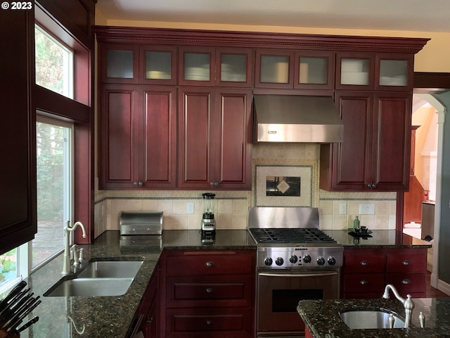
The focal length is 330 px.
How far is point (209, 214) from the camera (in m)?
3.111
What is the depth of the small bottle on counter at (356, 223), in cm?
324.8
